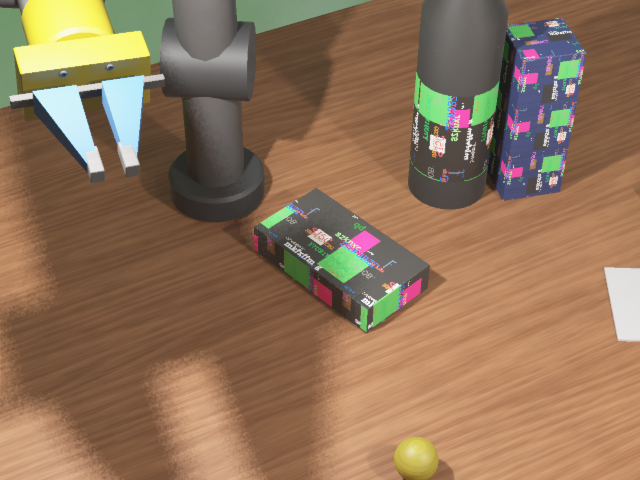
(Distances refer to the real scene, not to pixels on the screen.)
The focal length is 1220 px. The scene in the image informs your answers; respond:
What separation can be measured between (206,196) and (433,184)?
0.249 metres

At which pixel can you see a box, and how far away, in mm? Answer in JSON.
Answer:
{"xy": [535, 108], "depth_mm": 1289}

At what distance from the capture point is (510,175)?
4.418ft

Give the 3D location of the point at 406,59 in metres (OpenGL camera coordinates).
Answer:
(0.112, 0.233, -1.572)

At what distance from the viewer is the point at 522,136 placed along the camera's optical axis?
1311 mm

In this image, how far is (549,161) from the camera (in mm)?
1347

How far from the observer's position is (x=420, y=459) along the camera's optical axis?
106.7 cm

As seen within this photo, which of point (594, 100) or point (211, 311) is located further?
point (594, 100)

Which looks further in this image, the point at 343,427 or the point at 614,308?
the point at 614,308

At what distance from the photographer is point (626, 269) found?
4.232ft

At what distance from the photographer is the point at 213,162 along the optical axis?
1.307m

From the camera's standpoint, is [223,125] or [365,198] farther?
[365,198]

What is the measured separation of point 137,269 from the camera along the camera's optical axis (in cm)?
128.6

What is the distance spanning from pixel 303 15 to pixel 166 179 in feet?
6.459

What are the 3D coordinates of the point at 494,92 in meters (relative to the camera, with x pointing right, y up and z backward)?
(0.182, 0.154, -1.274)

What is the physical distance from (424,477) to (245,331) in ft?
0.831

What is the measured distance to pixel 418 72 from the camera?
127.6 centimetres

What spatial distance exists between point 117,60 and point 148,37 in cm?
236.4
